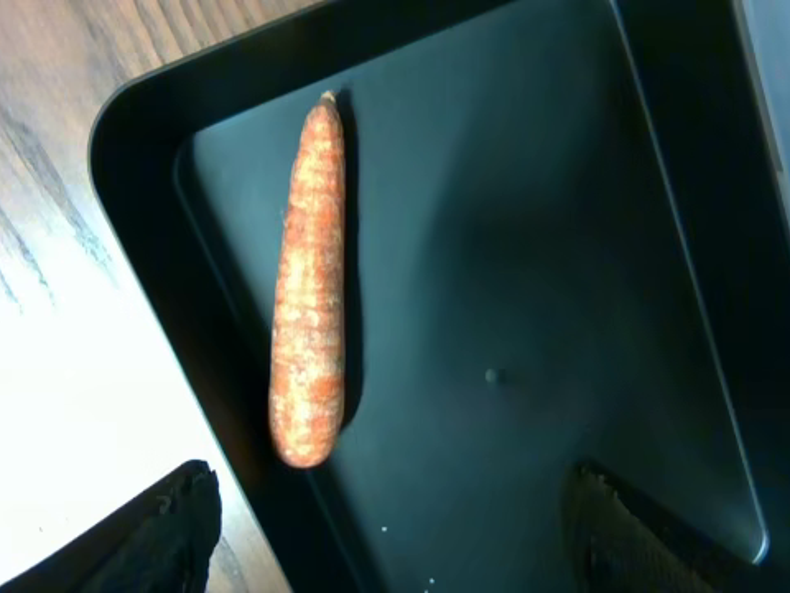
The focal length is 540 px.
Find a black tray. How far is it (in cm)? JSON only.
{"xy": [529, 280], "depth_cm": 20.3}
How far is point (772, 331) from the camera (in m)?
0.18
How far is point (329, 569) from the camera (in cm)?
20.7
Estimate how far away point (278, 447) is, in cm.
18.9
